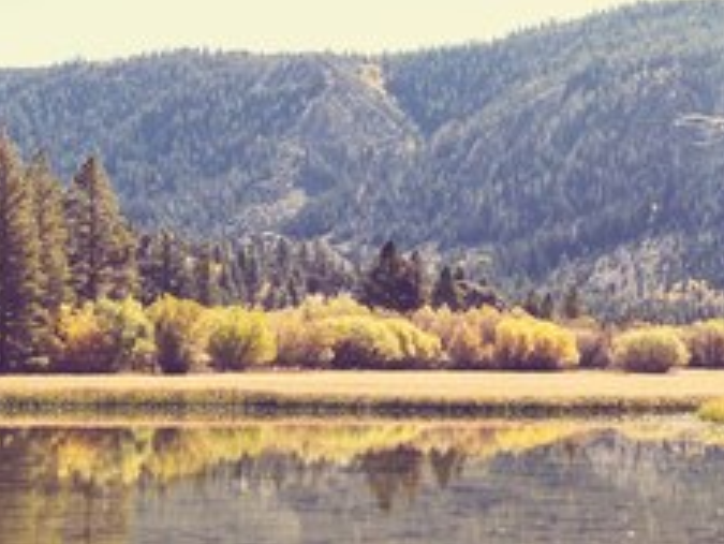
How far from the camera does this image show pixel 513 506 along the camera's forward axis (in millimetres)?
27948

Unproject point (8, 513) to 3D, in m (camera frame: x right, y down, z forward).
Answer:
(-5.47, 3.76, 25.97)

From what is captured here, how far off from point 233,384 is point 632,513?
4112 centimetres

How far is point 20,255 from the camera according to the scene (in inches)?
2861

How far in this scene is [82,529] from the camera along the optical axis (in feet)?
78.5

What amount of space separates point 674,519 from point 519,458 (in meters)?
13.0

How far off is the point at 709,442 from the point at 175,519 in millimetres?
23656

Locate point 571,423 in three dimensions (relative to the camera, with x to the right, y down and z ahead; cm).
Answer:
(701, 507, 5443)

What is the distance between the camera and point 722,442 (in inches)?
1791

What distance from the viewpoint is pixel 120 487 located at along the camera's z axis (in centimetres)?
3018

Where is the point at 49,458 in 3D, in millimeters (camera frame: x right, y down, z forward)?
(-6870, 4151, 36964)

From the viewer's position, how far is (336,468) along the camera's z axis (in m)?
35.3

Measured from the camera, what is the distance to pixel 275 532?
2402 centimetres

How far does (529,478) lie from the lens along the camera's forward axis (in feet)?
111

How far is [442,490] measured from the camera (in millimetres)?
30605
